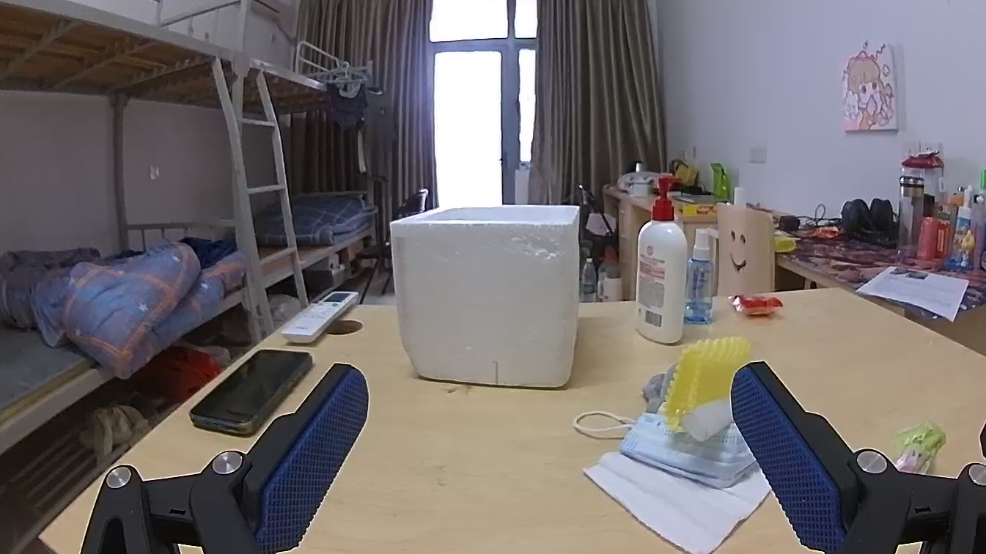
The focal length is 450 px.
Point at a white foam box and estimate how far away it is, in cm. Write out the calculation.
Pixel: (487, 294)
Endpoints: (395, 296), (579, 296)
Span in the image = 579 - 395 = 184 px
True span ~ 17.6 cm
Depth = focal length * true span / span in the image = 450 * 17.6 / 184 = 43.0 cm
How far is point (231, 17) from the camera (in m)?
2.50
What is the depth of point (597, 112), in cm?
369.6
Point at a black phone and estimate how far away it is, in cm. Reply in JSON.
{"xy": [252, 390], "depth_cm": 35.1}
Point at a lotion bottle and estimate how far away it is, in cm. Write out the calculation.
Pixel: (661, 272)
Endpoints: (658, 342), (666, 175)
Span in the image = sqrt((666 - 658)**2 + (342 - 175)**2) = 167 px
True span ~ 20.0 cm
Depth = focal length * true span / span in the image = 450 * 20.0 / 167 = 53.9 cm
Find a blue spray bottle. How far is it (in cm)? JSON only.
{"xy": [698, 276], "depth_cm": 58.0}
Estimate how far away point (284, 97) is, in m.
2.61
